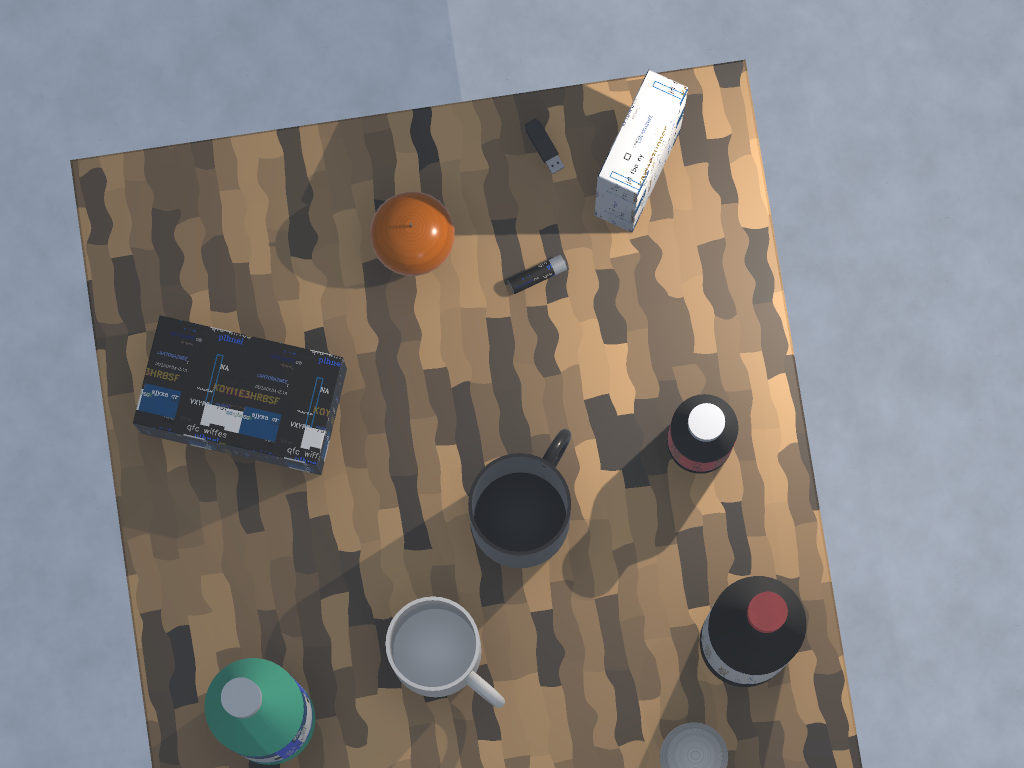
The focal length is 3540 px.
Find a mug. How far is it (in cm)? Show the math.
Pixel: (437, 649)
Endpoints: (398, 676), (480, 645)
Size in pixels = sqrt((480 - 398)^2 + (676 - 645)^2) = 88 px
Actual size ≈ 7.4 cm
Distance from the camera = focal length * actual size / size in pixels = 3540 * 7.4 / 88 = 297.7 cm
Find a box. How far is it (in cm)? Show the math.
Pixel: (240, 395)
Endpoints: (145, 373), (334, 416)
Size in pixels = sqrt((334 - 145)^2 + (416 - 373)^2) = 194 px
Actual size ≈ 16.2 cm
Distance from the camera = focal length * actual size / size in pixels = 3540 * 16.2 / 194 = 295.6 cm
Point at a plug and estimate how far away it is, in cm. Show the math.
Pixel: (544, 145)
Endpoints: (529, 121), (558, 170)
Size in pixels = sqrt((558 - 529)^2 + (170 - 121)^2) = 57 px
Actual size ≈ 4.9 cm
Distance from the camera = focal length * actual size / size in pixels = 3540 * 4.9 / 57 = 304.3 cm
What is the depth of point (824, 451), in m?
3.95
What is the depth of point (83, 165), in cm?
304.3
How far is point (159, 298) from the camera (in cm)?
302.6
